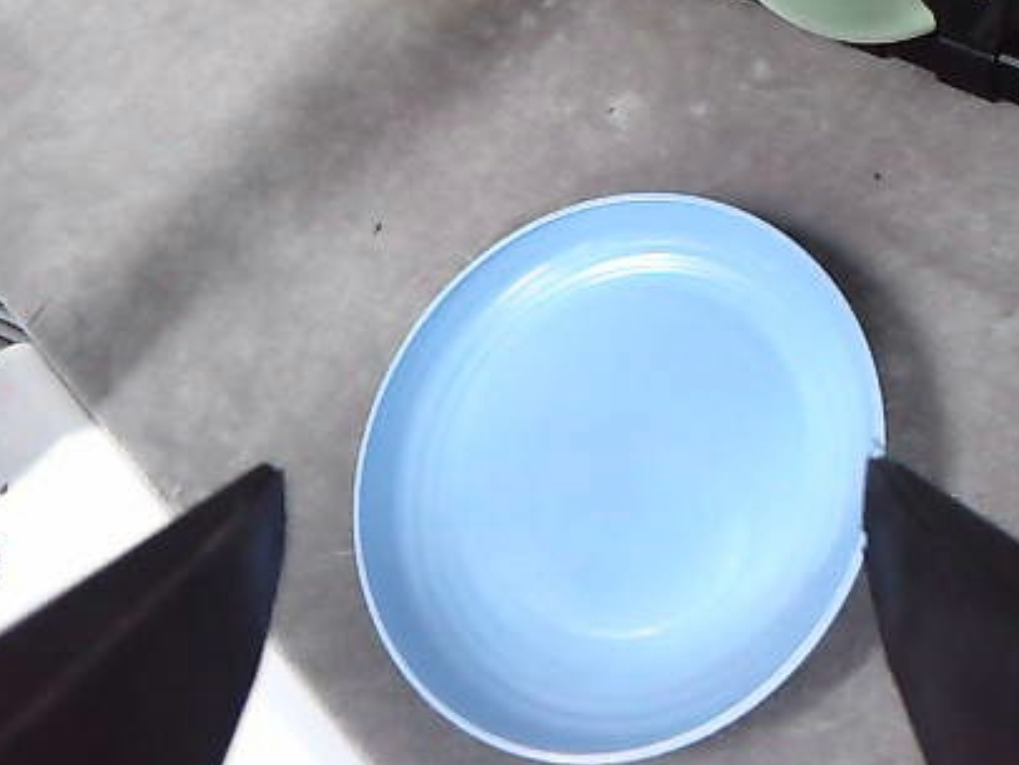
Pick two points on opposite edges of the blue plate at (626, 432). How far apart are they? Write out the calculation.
Actual size ≈ 19.2 cm
Edges: (561, 761), (671, 197)
Size in the image = √((671 - 561)² + (761 - 197)²) = 575 px
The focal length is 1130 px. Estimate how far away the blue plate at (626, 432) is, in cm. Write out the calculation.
Distance = focal length × actual size / size in the image = 1130 × 19.2 / 575 = 37.7 cm
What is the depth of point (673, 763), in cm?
35.8
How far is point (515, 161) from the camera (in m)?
0.503
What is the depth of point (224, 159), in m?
0.593
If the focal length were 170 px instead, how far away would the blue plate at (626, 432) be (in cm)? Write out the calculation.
Distance = focal length × actual size / size in the image = 170 × 19.2 / 575 = 5.7 cm
